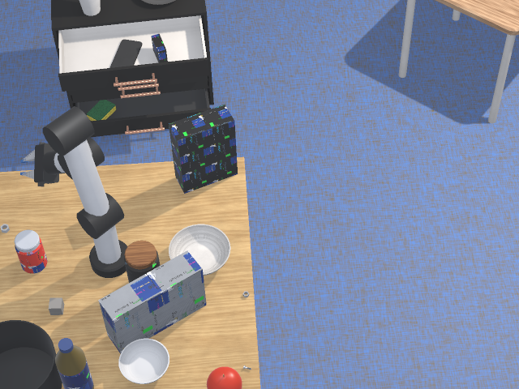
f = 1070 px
The scene depth at the jar at 30,251 is 251 centimetres.
The scene depth at the cube at 56,306 is 249 centimetres.
The photo places the box at 203,148 at a depth of 262 centimetres.
distance from the cube at 56,306 to the jar at 30,251 is roughly 14 centimetres
Along the camera's viewing axis, the bowl at 202,246 is 262 centimetres out.
Pixel 99,364 sits 243 centimetres from the camera.
Pixel 377,46 is at a depth of 407 centimetres.
